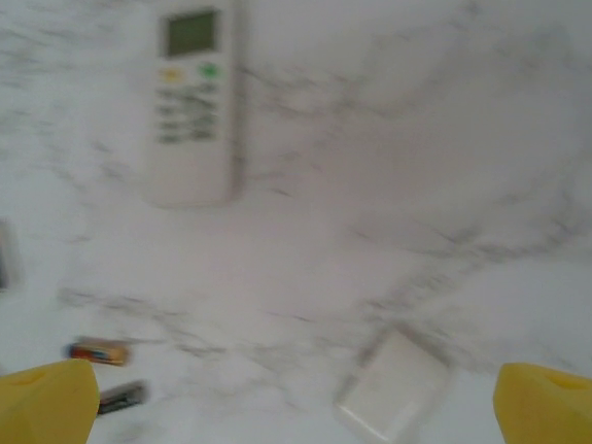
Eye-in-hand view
far object the spot at (167, 330) vs the spot at (448, 439) ... The spot at (167, 330)
nearer to lens (the spot at (165, 305) / the spot at (377, 220)) ... The spot at (377, 220)
measured depth of the white face-up remote at pixel (193, 104) ... 232 mm
true distance the spot at (448, 439) to the white face-up remote at pixel (193, 104) ... 218 mm
the spot at (222, 109) depth from viewpoint ... 225 mm
the spot at (257, 275) depth ... 226 mm
